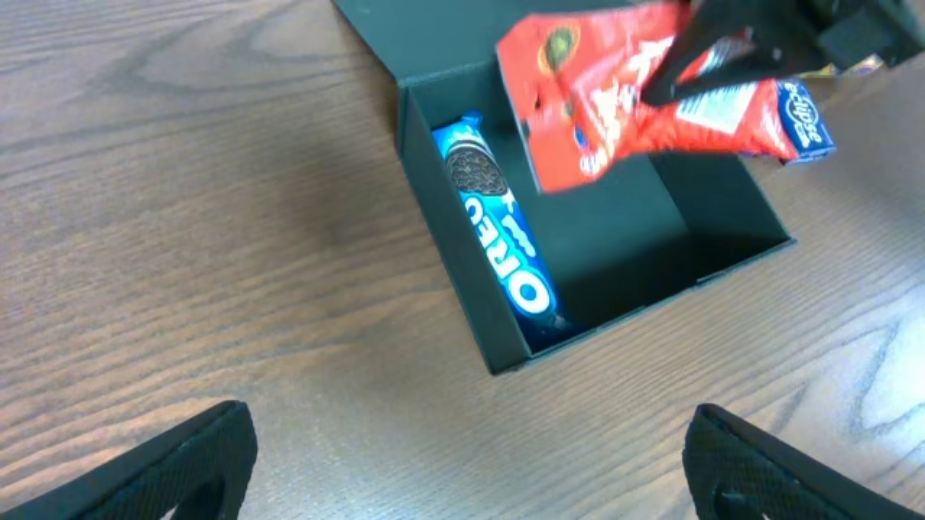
Moving forward 0.1 m along where it's aimed, does the hand stay short of the blue Oreo biscuit packet at x=496, y=217?
Answer:
yes
How far are the fingers' ends from the box at x=651, y=231? No need to be exact. Use a full sentence.
Answer:
The gap from the gripper tips to the box at x=651, y=231 is around 0.32 m.
By how much, and which way, is the blue Oreo biscuit packet at x=496, y=217 off to the side of the gripper? No need to be exact. Use a full sentence.
Answer:
Taken left-right from the claw, the blue Oreo biscuit packet at x=496, y=217 is located 0.02 m right.
